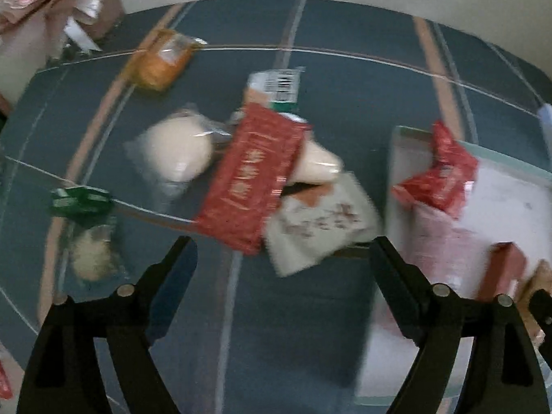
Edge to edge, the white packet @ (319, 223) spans 0.06 metres.
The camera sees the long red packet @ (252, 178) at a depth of 0.20 metres.
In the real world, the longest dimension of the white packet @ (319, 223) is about 0.09 metres.
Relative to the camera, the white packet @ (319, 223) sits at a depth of 0.18 metres.
